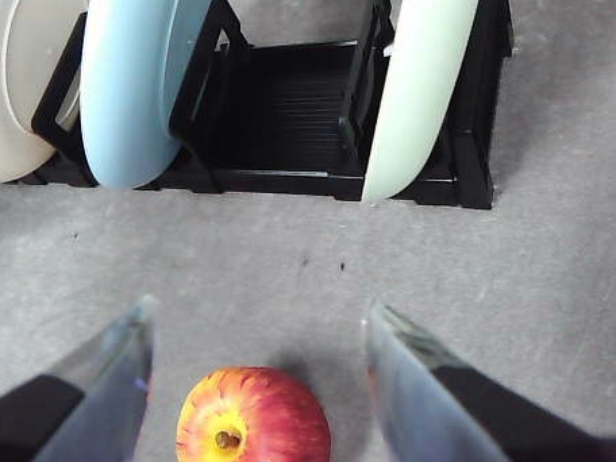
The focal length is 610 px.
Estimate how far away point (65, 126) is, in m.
0.451
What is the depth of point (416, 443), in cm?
10.4
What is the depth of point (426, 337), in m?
0.112
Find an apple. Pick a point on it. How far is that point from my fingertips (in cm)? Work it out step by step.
Where the fingertips would meet: at (261, 318), depth ~ 13.4 cm
Apple: at (253, 432), depth ~ 27.1 cm
Forward = object depth - fingertip depth = 27.1 - 13.4 = 13.7 cm
Right of the fingertips ~ -0.4 cm
Down from the fingertips ~ 7.7 cm
Distance = sqrt(forward**2 + right**2 + down**2) = sqrt(13.7**2 + (-0.4)**2 + 7.7**2) = 15.7 cm
